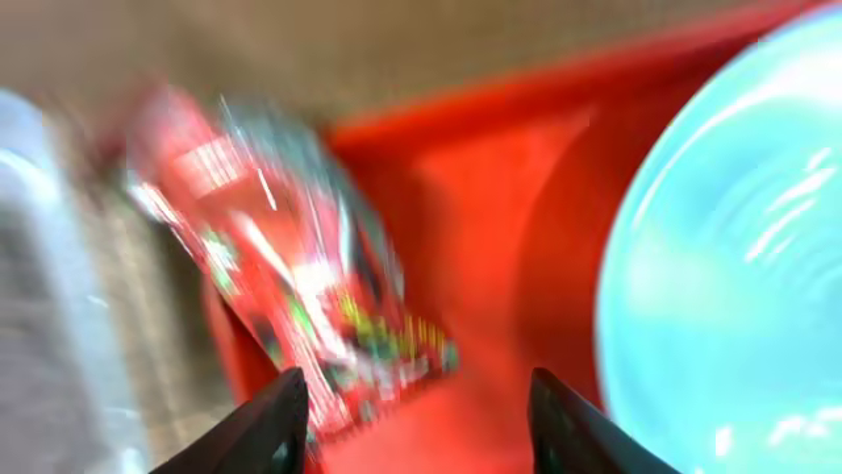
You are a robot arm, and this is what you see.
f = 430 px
Would nudging the camera leftward bring the red wrapper closer to the middle of the view? yes
If this image were rotated 180 degrees, which side of the gripper would the red wrapper be on, right or left? right
